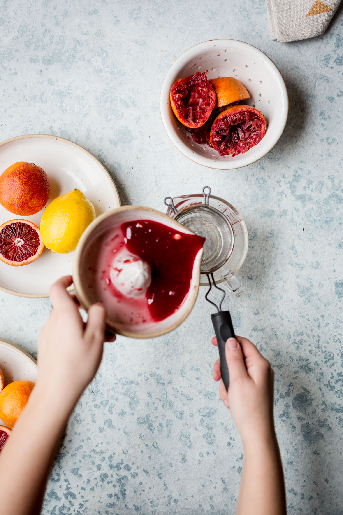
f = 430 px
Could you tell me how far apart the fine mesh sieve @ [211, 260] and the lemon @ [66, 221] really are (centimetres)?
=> Roughly 17.2 centimetres.
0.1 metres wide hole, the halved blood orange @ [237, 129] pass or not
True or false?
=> True.
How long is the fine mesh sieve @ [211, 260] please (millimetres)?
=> Roughly 234 millimetres.
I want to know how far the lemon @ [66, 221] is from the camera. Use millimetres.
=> Roughly 484 millimetres.
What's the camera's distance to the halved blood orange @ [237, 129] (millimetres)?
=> Roughly 512 millimetres.
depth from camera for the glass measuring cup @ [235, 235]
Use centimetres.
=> Roughly 51.8 centimetres.
